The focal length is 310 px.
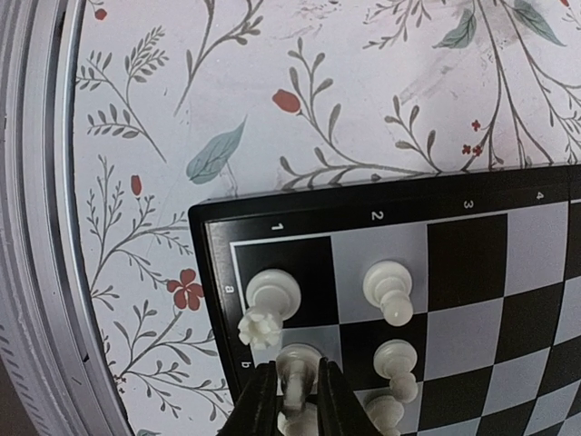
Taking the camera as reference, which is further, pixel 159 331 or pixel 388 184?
pixel 159 331

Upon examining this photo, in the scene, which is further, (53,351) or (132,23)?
(53,351)

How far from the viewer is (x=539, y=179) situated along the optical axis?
0.283 feet

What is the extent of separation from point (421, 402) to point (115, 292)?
5.70 inches

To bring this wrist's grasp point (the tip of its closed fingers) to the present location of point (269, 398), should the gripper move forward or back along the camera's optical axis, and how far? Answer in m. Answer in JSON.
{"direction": "back", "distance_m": 0.023}

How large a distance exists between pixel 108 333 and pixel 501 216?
0.600ft

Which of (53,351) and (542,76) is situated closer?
(542,76)

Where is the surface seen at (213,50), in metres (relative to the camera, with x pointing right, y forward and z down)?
(-0.030, 0.105, -0.064)

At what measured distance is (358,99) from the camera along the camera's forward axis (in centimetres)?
10.4

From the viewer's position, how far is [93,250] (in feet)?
0.411

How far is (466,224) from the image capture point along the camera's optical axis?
0.301ft

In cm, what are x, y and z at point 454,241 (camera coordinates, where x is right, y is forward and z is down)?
(5.4, 9.3, 0.8)

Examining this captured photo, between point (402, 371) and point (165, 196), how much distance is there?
0.108m

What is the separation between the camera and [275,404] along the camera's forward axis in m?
0.067

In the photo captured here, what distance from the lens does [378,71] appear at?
0.332ft

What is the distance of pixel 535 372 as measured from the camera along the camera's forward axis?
97 millimetres

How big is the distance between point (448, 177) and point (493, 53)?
0.200 ft

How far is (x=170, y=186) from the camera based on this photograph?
0.116 meters

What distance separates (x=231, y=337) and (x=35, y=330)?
147 millimetres

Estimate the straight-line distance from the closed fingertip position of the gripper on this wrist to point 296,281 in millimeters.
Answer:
32

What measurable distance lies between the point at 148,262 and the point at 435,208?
0.114m

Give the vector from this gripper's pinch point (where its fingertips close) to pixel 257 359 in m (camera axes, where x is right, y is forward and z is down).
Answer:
(-0.014, 0.013, 0.001)

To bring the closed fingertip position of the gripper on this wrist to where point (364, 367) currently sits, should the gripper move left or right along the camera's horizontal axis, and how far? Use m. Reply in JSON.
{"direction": "right", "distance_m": 0.025}

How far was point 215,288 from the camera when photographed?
0.103 m

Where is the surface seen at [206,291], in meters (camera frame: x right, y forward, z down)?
(-0.030, 0.105, 0.027)
